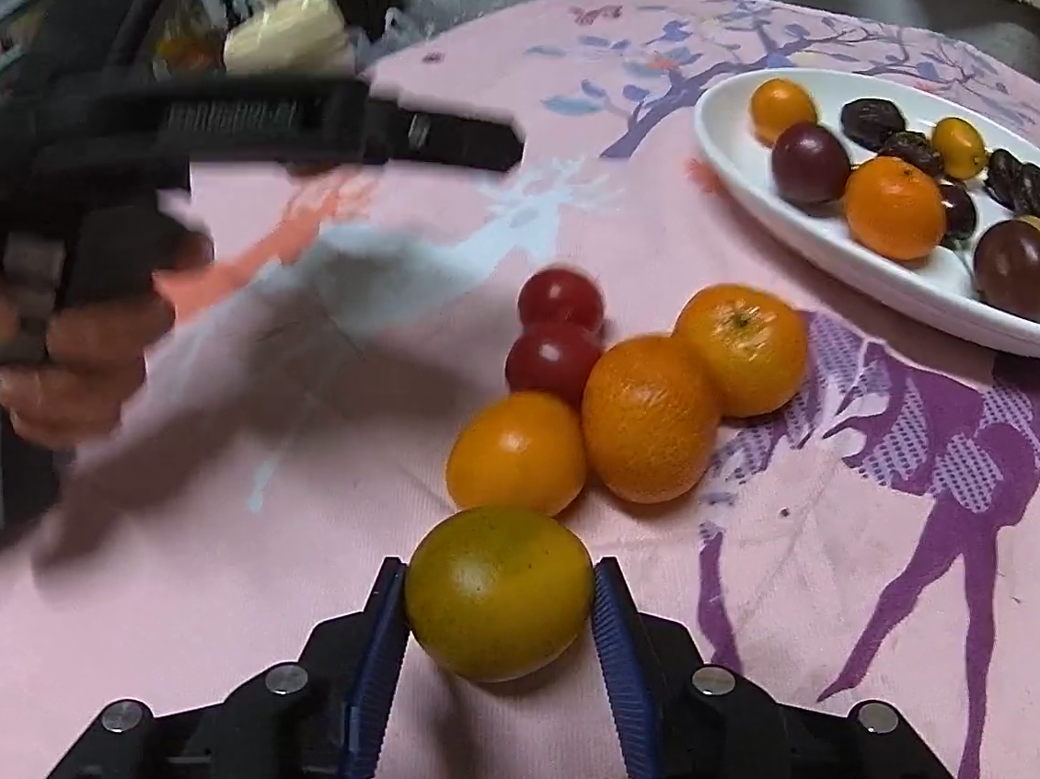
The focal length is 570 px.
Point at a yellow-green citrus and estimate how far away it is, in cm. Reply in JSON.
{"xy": [499, 592], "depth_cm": 10.7}
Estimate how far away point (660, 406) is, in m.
0.130
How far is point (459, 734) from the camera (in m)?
0.122
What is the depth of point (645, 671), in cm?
8.1
